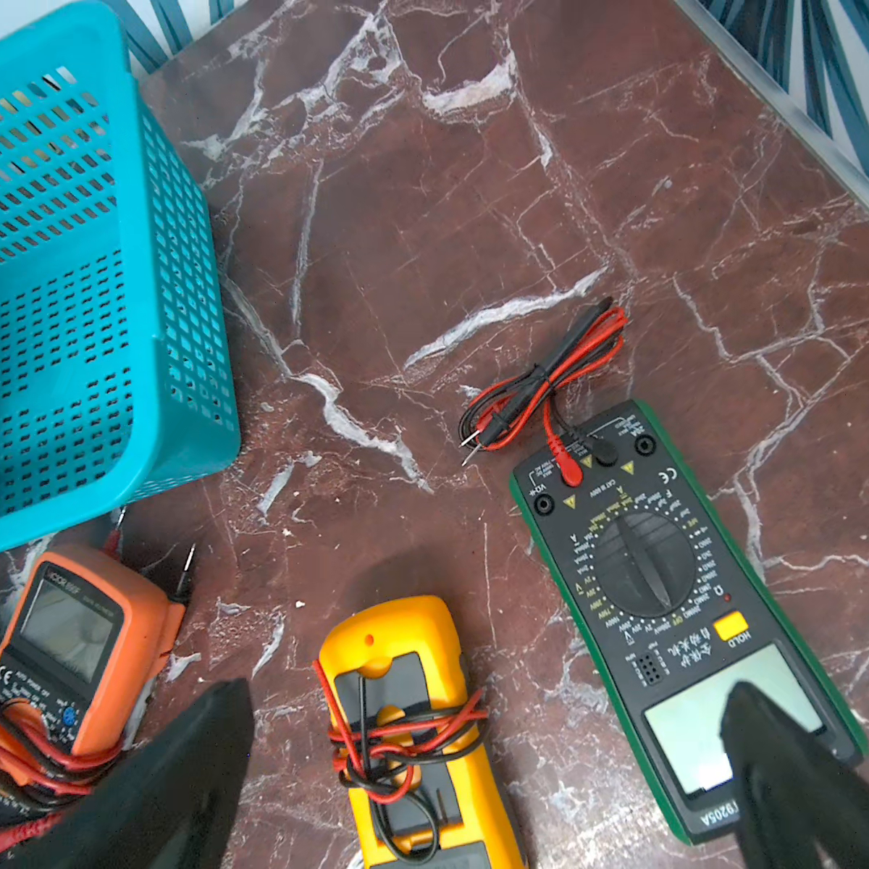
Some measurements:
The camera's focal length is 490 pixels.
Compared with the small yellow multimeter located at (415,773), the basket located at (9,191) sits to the left in the photo.
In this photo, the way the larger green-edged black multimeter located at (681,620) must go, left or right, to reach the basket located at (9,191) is left.
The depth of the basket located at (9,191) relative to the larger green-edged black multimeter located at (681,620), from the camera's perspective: farther.
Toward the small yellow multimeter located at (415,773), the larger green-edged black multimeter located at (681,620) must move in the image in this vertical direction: down.
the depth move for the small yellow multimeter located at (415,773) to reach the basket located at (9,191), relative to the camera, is farther
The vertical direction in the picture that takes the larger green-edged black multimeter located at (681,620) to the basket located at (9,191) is up.
